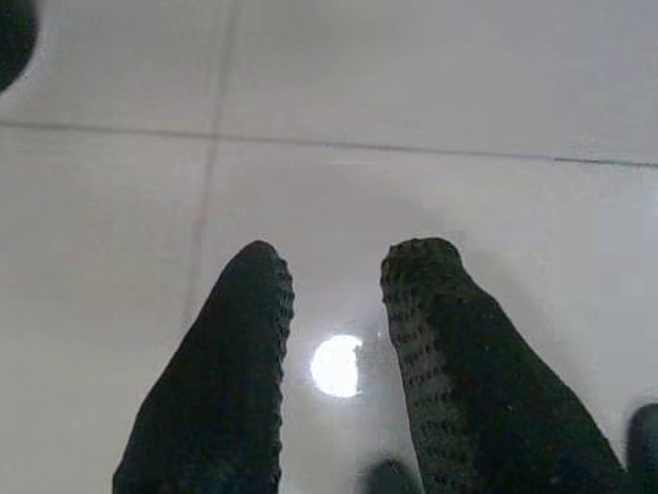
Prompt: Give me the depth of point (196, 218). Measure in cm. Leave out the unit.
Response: 59.5

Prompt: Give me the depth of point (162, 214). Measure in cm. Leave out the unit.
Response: 60.1

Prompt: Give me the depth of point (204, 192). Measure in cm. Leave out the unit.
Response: 59.9

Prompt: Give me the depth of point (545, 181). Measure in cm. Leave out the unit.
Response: 58.4

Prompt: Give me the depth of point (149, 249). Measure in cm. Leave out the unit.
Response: 59.6

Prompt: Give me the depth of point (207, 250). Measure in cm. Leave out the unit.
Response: 58.7

